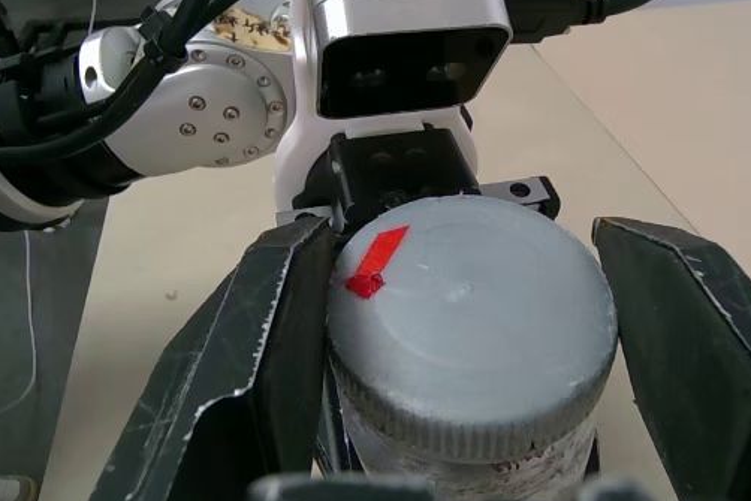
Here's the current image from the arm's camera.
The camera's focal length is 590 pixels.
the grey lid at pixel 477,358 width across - 4 centimeters.
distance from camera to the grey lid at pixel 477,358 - 8 centimeters.
